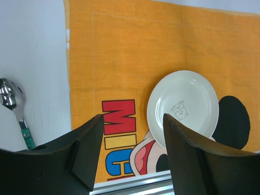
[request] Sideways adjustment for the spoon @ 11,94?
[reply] Lining my fingers up with the spoon @ 11,94 takes a sideways move of 0.216 metres to the left.
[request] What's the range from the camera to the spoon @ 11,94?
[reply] The range from the camera to the spoon @ 11,94 is 0.279 metres.
